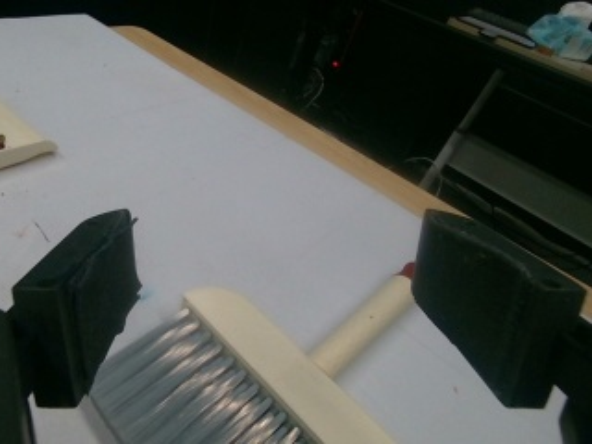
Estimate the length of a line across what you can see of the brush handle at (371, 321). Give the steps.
Actual span ≈ 1.8 cm
Opposite edges: (359, 309), (379, 330)
Apparent span = sqrt((379 - 359)^2 + (330 - 309)^2) = 29 px
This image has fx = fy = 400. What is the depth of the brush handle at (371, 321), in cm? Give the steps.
Distance = focal length * actual span / apparent span = 400 * 1.8 / 29 = 24.8 cm
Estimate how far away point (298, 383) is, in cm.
20.7
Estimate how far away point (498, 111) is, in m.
1.401
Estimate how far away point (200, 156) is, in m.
0.392
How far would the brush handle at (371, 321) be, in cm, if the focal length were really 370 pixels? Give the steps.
Distance = focal length * actual span / apparent span = 370 * 1.8 / 29 = 23.0 cm
